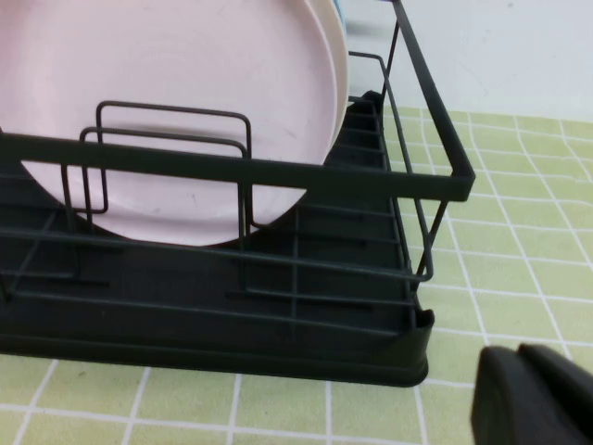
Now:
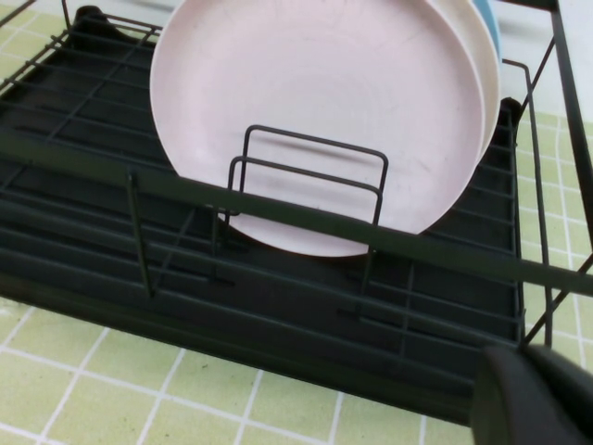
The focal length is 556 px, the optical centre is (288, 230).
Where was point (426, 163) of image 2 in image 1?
[290, 127]
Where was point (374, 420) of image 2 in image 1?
[276, 395]
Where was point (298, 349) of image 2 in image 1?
[186, 334]
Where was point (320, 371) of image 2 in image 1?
[212, 354]
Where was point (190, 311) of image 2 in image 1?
[58, 315]
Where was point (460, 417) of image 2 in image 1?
[364, 375]
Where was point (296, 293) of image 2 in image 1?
[178, 282]
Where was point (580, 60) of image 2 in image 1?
[428, 50]
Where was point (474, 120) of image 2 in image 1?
[326, 73]
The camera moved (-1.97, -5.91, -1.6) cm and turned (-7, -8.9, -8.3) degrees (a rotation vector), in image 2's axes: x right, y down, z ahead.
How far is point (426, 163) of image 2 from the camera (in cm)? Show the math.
In image 1: (290, 127)
Lens distortion: small
Corrected for the turn = (290, 127) rotated by (7, 8.9, 8.3) degrees = (399, 61)
Disparity in y = 61 - 163 = -102 px
Pixels from centre = 61 - 230 = -169 px
Depth = (focal length · move down - pixels from centre · move ahead) / disparity = (556 · (-5.91) - (-169) · (-1.6)) / (-102) = (-3285.96 - 270.4) / (-102) = -3556.36 / (-102) = 34.9 cm
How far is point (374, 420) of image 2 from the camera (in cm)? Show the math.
In image 1: (276, 395)
Lens distortion: small
Corrected for the turn = (276, 395) rotated by (7, 8.9, 8.3) degrees = (343, 327)
Disparity in y = 327 - 420 = -93 px
Pixels from centre = 327 - 230 = 97 px
Depth = (focal length · move down - pixels from centre · move ahead) / disparity = (556 · (-5.91) - 97 · (-1.6)) / (-93) = (-3285.96 - (-155.2)) / (-93) = -3130.76 / (-93) = 33.7 cm
